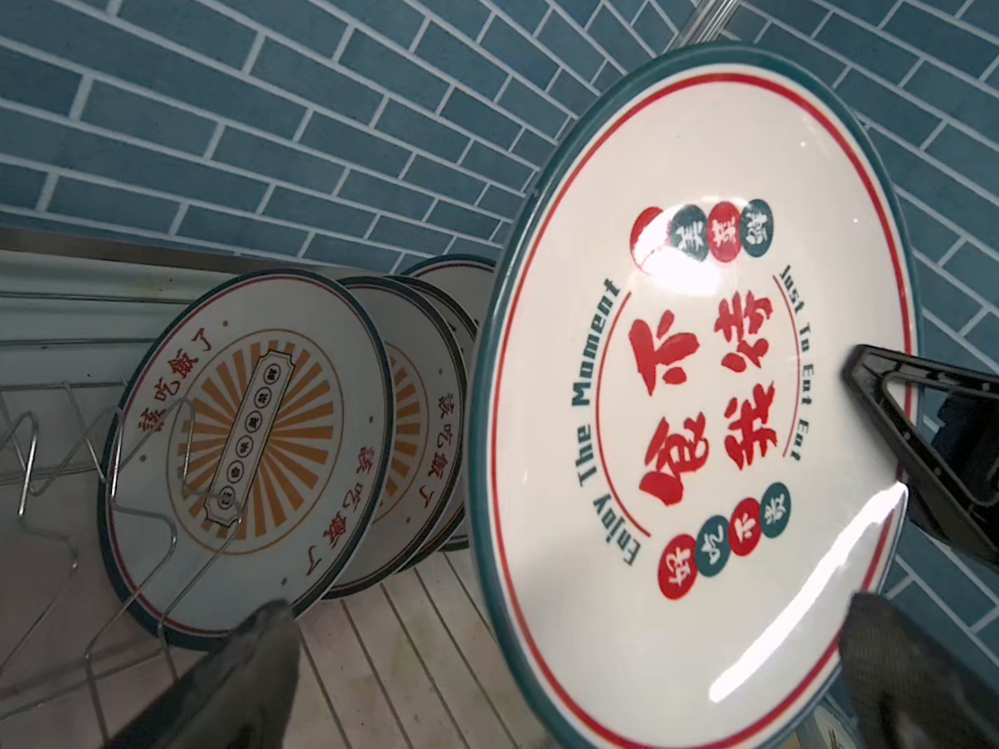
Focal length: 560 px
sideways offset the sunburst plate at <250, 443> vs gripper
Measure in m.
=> Should be 0.171 meters to the left.
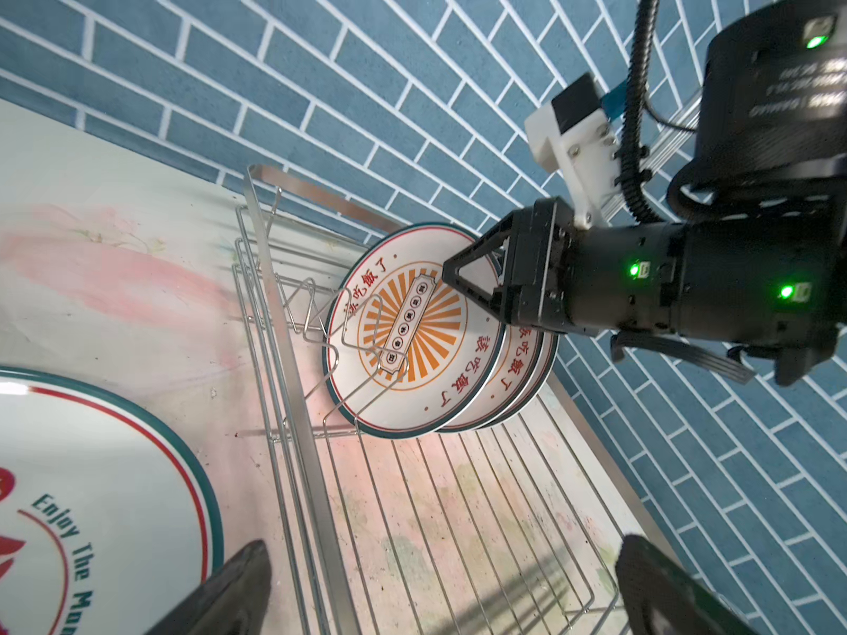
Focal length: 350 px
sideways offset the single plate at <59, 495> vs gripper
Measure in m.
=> Should be 0.199 meters to the left.
